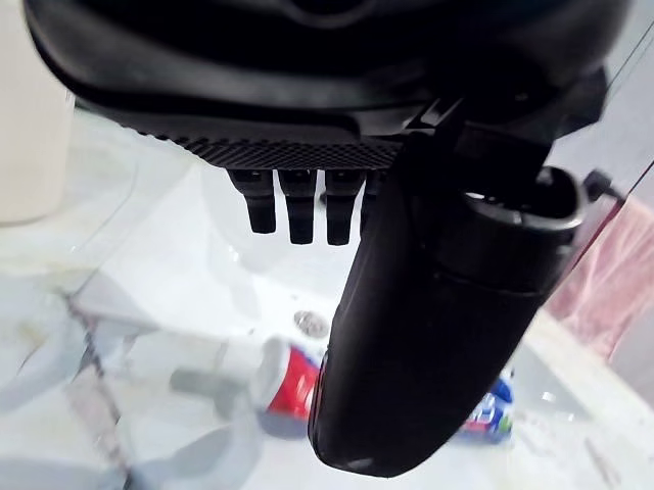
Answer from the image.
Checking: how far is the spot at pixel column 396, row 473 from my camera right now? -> about 7.3 centimeters
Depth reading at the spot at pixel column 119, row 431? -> about 12.2 centimeters
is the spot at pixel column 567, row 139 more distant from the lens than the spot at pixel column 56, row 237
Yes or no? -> yes
